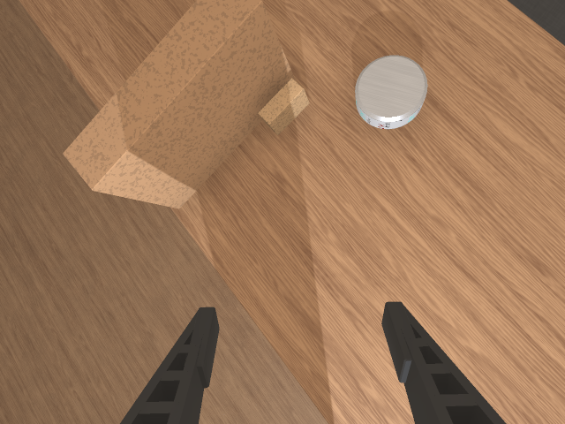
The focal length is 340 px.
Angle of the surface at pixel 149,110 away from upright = 90 deg
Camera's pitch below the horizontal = 75 deg
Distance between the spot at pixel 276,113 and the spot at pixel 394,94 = 5.7 inches
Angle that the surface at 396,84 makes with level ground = 0 deg
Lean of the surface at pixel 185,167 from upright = 0 deg
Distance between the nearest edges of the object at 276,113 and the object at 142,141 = 0.4 inches
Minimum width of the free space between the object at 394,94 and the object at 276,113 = 2.4 inches
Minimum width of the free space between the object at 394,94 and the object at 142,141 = 3.3 inches
